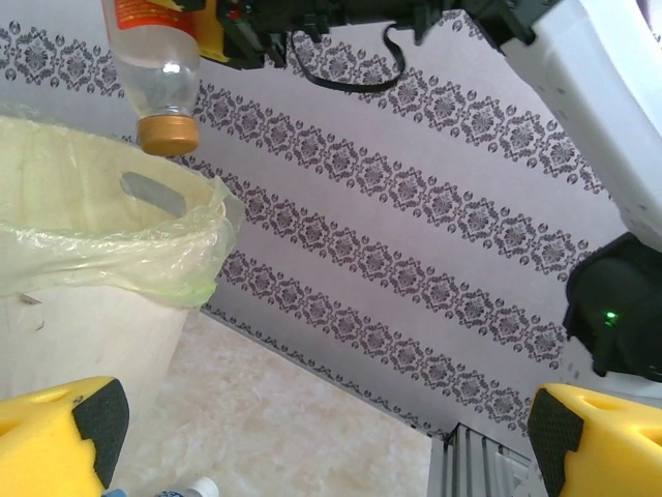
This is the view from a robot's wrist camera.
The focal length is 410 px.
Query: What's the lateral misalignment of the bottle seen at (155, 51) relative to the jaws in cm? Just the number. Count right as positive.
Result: -11.2
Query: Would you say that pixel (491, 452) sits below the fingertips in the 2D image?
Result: yes
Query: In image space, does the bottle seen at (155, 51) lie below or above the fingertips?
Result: above
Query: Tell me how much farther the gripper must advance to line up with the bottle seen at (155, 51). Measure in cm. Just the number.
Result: 22.2
